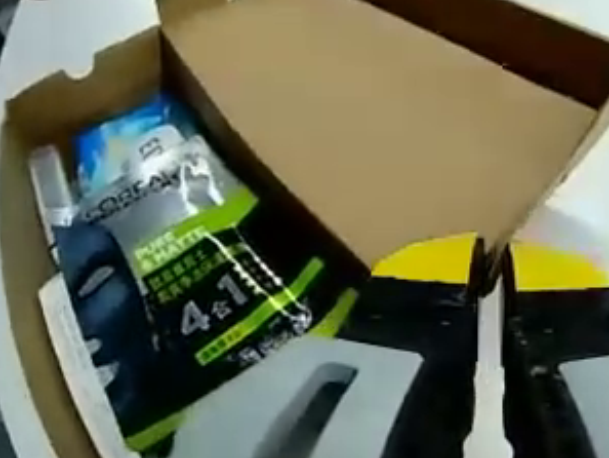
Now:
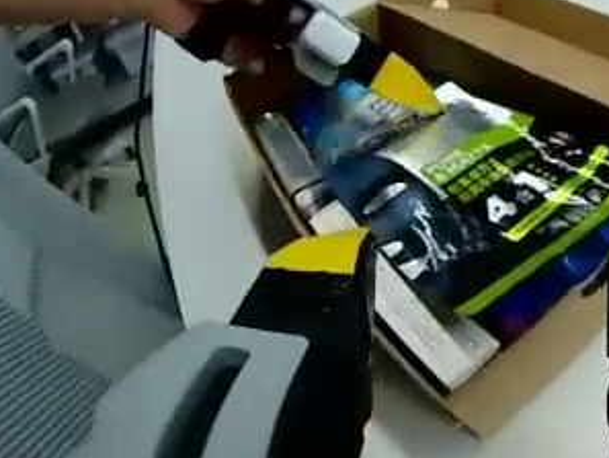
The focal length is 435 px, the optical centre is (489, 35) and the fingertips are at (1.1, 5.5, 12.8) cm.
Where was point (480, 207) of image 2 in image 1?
[176, 313]
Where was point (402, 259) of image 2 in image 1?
[99, 361]
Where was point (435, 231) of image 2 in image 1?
[129, 334]
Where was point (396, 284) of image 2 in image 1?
[95, 385]
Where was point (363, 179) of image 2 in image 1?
[84, 252]
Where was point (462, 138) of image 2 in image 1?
[181, 217]
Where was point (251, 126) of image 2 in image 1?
[24, 159]
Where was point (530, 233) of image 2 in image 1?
[215, 362]
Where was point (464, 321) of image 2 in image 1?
[133, 452]
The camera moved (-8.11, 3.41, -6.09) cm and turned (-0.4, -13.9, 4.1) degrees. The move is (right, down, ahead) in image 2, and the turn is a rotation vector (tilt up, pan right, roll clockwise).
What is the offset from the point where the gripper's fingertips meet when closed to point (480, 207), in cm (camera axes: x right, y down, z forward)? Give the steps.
Same point in image 1: (176, 313)
Lens distortion: too large to triangulate
Depth: about 19.6 cm
Right of the camera: about -0.4 cm
Down from the camera: about 8.2 cm
Offset = (right, down, depth) - fingertips = (-0.4, 8.2, 19.6) - (1.1, 5.5, 12.8) = (-1.5, 2.7, 6.8) cm
Between the fingers? no
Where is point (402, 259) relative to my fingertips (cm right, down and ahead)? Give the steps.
Same point in image 1: (99, 361)
Lens distortion: too large to triangulate
Depth: about 17.1 cm
Right of the camera: about -3.8 cm
Down from the camera: about 9.9 cm
Offset = (right, down, depth) - fingertips = (-3.8, 9.9, 17.1) - (1.1, 5.5, 12.8) = (-4.9, 4.4, 4.3) cm
Between the fingers? no
